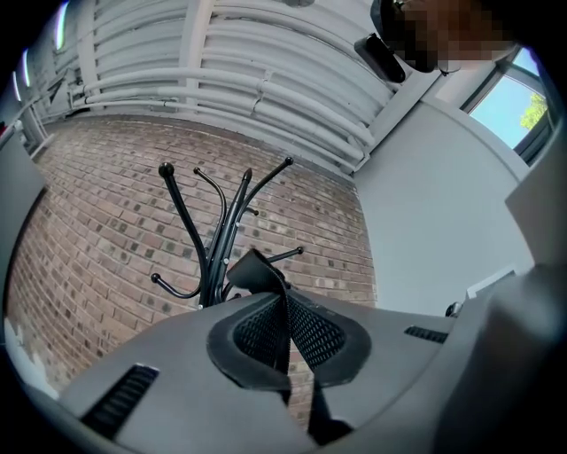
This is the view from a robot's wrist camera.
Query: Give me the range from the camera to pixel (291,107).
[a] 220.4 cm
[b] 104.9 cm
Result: b
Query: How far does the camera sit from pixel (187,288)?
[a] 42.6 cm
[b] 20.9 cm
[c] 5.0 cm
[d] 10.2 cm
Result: a
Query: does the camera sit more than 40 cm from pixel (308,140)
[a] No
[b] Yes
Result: b
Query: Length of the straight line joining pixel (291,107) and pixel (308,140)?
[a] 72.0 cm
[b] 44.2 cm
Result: b
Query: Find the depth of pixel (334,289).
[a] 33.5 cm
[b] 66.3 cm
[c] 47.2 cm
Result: b
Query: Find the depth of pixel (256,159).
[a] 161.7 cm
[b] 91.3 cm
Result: b
